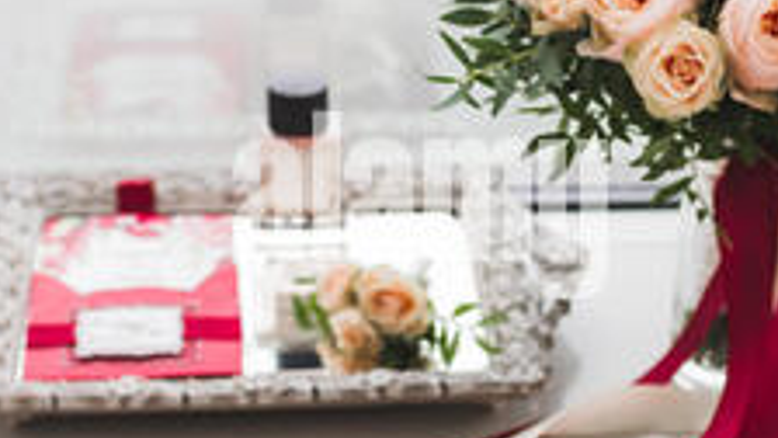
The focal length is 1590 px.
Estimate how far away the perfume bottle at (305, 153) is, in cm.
118.9
